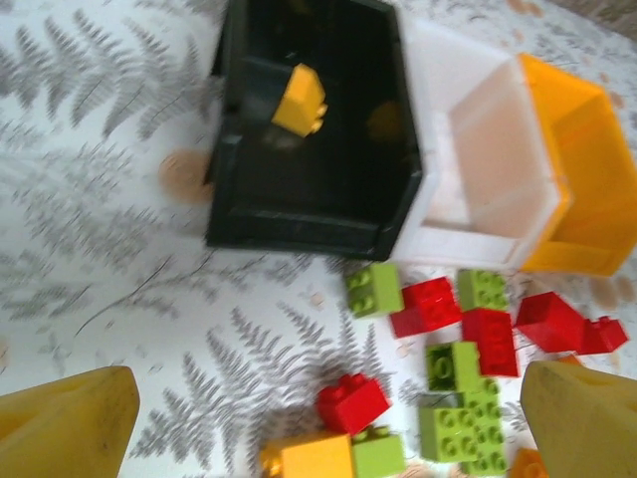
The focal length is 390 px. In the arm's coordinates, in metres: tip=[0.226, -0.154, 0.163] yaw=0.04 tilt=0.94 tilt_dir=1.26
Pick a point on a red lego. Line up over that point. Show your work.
Red lego: at (348, 407)
Where the gripper would land: (217, 396)
Gap right in the image ≈ 0.067 m
Gap up in the image ≈ -0.007 m
Image right, in the arm's axes = (cos(yaw), sin(yaw)) = (cos(0.04), sin(0.04)) = (0.999, 0.040)
Image up, in the arm's axes = (-sin(yaw), cos(yaw)) = (-0.040, 0.999)
Move = gap right * image right + gap up * image up = 0.067 * (0.999, 0.040) + (-0.007) * (-0.040, 0.999) = (0.067, -0.004) m
Target = tip + move = (0.226, -0.154) + (0.067, -0.004) = (0.293, -0.158) m
Distance to move = sqrt(0.067^2 + (-0.004)^2) = 0.067 m
Lined up before moving (within 0.02 m)? 0.067 >= 0.02, so no
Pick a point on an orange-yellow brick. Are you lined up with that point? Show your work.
Orange-yellow brick: at (321, 453)
Where the gripper would land: (217, 396)
Gap right in the image ≈ 0.050 m
Gap up in the image ≈ -0.028 m
Image right, in the arm's axes = (cos(yaw), sin(yaw)) = (cos(0.04), sin(0.04)) = (0.999, 0.040)
Image up, in the arm's axes = (-sin(yaw), cos(yaw)) = (-0.040, 0.999)
Move = gap right * image right + gap up * image up = 0.050 * (0.999, 0.040) + (-0.028) * (-0.040, 0.999) = (0.051, -0.026) m
Target = tip + move = (0.226, -0.154) + (0.051, -0.026) = (0.277, -0.180) m
Distance to move = sqrt(0.051^2 + (-0.026)^2) = 0.057 m
Lined up (within 0.02 m)? 0.057 >= 0.02, so no
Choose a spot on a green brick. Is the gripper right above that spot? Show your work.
Green brick: at (374, 294)
Where the gripper would land: (217, 396)
Gap right in the image ≈ 0.086 m
Gap up in the image ≈ 0.060 m
Image right, in the arm's axes = (cos(yaw), sin(yaw)) = (cos(0.04), sin(0.04)) = (0.999, 0.040)
Image up, in the arm's axes = (-sin(yaw), cos(yaw)) = (-0.040, 0.999)
Move = gap right * image right + gap up * image up = 0.086 * (0.999, 0.040) + 0.060 * (-0.040, 0.999) = (0.084, 0.063) m
Target = tip + move = (0.226, -0.154) + (0.084, 0.063) = (0.310, -0.091) m
Distance to move = sqrt(0.084^2 + 0.063^2) = 0.105 m
Lined up (within 0.02 m)? 0.105 >= 0.02, so no
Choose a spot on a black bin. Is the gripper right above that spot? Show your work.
Black bin: at (332, 191)
Where the gripper would land: (217, 396)
Gap right in the image ≈ 0.071 m
Gap up in the image ≈ 0.143 m
Image right, in the arm's axes = (cos(yaw), sin(yaw)) = (cos(0.04), sin(0.04)) = (0.999, 0.040)
Image up, in the arm's axes = (-sin(yaw), cos(yaw)) = (-0.040, 0.999)
Move = gap right * image right + gap up * image up = 0.071 * (0.999, 0.040) + 0.143 * (-0.040, 0.999) = (0.065, 0.146) m
Target = tip + move = (0.226, -0.154) + (0.065, 0.146) = (0.291, -0.008) m
Distance to move = sqrt(0.065^2 + 0.146^2) = 0.160 m
Lined up (within 0.02 m)? 0.160 >= 0.02, so no
